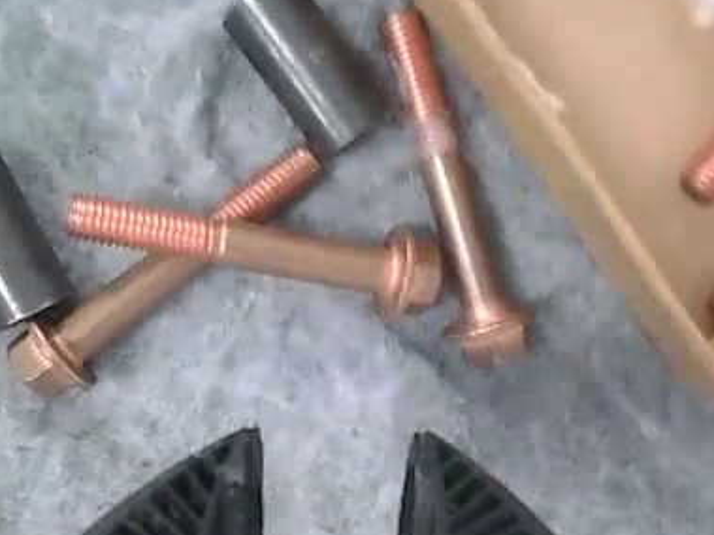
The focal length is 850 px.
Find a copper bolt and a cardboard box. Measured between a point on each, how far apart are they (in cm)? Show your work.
Copper bolt: pixel (488, 330), depth ≈ 17.5 cm
Cardboard box: pixel (564, 21), depth ≈ 17.9 cm
Gap across the image ≈ 6.7 cm
Depth gap = 17.9 - 17.5 = 0.4 cm
Straight-line distance = √(gap across the image² + depth gap²) = √(6.7² + 0.4²) = 6.7 cm
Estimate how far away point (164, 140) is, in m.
0.178
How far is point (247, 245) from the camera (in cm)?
17.2
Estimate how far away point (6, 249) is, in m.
0.166
